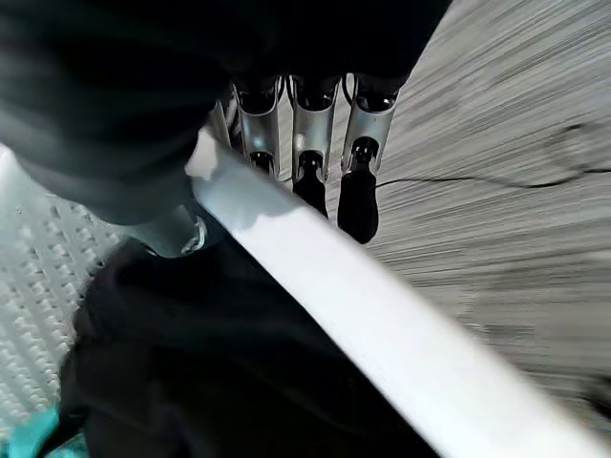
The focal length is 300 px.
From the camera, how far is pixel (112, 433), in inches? Approx. 6.4 in
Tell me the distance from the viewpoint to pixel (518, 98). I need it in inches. Approx. 30.4 in
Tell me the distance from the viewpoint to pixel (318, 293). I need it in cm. Approx. 7.3 cm
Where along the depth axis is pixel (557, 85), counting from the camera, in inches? Approx. 27.8 in
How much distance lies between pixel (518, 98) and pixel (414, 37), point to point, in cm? Approx. 95.5 cm
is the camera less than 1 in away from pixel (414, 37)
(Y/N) N
